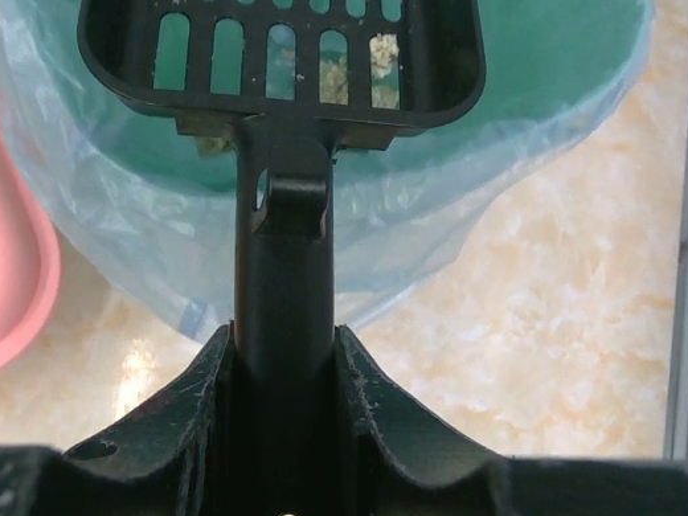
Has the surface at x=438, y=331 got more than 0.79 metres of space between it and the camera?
no
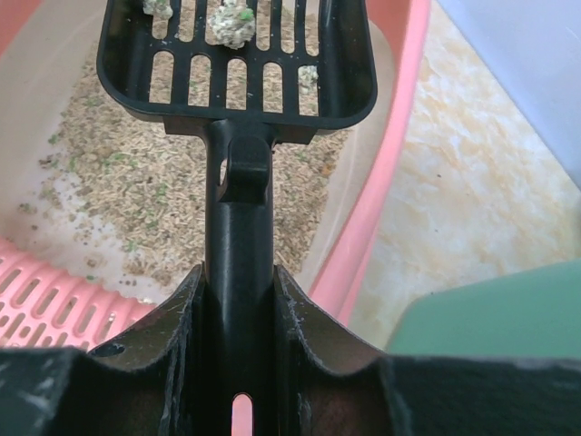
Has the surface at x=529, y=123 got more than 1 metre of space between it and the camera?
no
